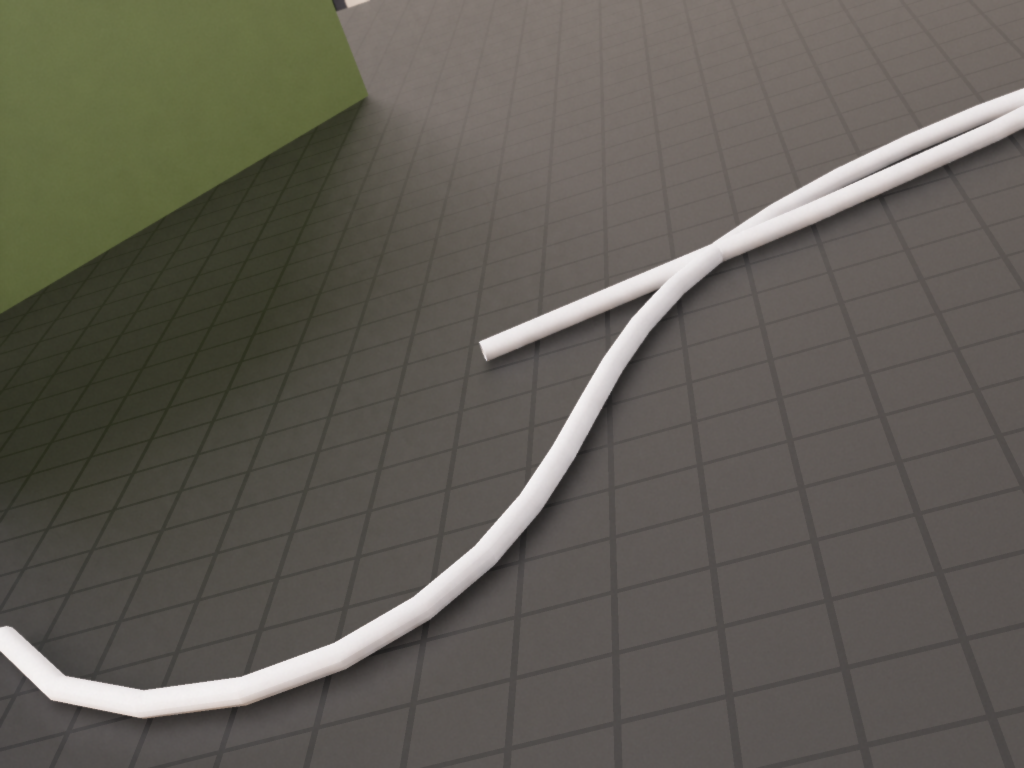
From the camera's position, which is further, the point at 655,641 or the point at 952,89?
the point at 952,89

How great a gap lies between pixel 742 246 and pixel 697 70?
0.418ft

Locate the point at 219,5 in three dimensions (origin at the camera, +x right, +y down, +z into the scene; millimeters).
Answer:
(-85, -110, 450)

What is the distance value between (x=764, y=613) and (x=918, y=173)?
0.127 metres

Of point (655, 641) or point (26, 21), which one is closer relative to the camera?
point (655, 641)

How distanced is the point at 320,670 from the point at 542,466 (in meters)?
0.046

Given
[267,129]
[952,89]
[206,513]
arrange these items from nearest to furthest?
[206,513]
[952,89]
[267,129]

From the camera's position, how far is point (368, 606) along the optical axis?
215 mm

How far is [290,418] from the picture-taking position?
0.928 feet

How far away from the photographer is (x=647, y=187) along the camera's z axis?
328 millimetres

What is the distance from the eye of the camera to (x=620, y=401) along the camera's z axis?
0.245 meters

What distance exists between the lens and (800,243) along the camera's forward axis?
0.275 metres

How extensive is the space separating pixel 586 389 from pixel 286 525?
2.06 inches

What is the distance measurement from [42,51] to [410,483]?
227 mm

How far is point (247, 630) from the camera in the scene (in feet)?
0.723

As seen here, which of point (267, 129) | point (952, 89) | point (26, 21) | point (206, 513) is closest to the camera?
point (206, 513)

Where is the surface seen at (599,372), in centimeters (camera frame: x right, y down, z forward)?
(1.4, -0.2, 24.8)

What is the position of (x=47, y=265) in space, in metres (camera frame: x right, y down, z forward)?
(-0.126, -0.032, 0.418)

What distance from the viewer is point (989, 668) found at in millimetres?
162

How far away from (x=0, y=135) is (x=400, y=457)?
20.7 cm

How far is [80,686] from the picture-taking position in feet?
0.704

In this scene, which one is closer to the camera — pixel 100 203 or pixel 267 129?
pixel 100 203

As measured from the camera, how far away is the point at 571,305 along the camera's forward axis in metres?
0.276
